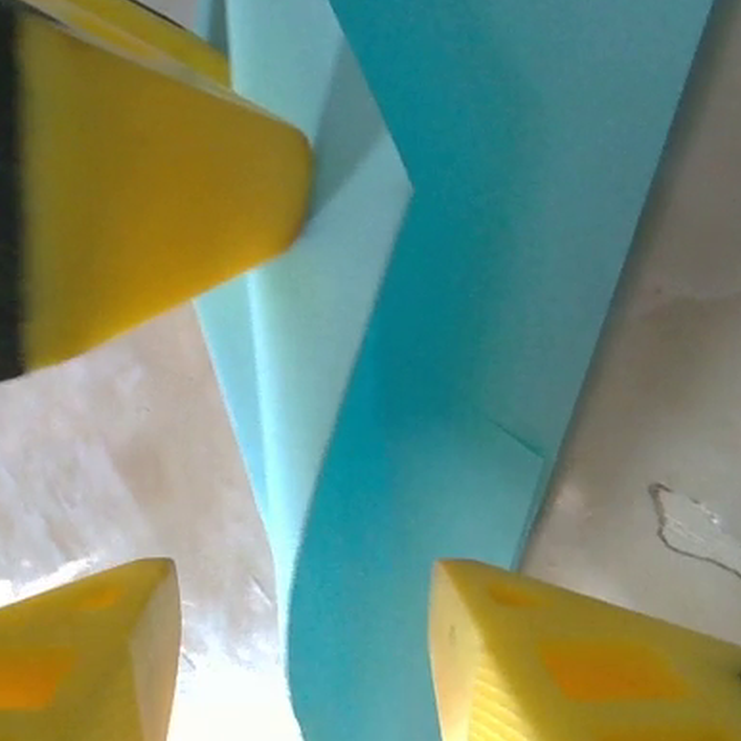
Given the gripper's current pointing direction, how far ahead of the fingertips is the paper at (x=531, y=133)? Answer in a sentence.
The forward offset of the paper at (x=531, y=133) from the gripper's fingertips along the approach axis is 2.8 cm.
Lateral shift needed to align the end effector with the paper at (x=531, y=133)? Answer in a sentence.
The arm's lateral step to align the jaws with the paper at (x=531, y=133) is 2.9 cm right.
